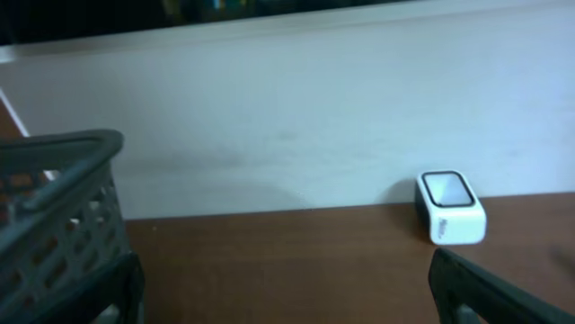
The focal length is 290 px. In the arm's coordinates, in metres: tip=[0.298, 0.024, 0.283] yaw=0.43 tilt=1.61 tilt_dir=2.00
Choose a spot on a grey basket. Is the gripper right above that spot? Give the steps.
Grey basket: at (63, 232)
Spot straight below the gripper: below the image
Error right in the image: about -0.183 m
Error up in the image: about 0.110 m
Image right, in the arm's axes = (cos(yaw), sin(yaw)) = (cos(0.43), sin(0.43)) = (0.909, 0.417)
Image up, in the arm's axes = (-sin(yaw), cos(yaw)) = (-0.417, 0.909)
Move = error right * image right + error up * image up = -0.183 * (0.909, 0.417) + 0.110 * (-0.417, 0.909) = (-0.212, 0.024) m
Goal = tip + move = (0.298, 0.024) + (-0.212, 0.024) = (0.086, 0.048) m
Distance to move = sqrt((-0.212)^2 + 0.024^2) = 0.213 m
Lined up (within 0.02 m)? 0.213 >= 0.02, so no
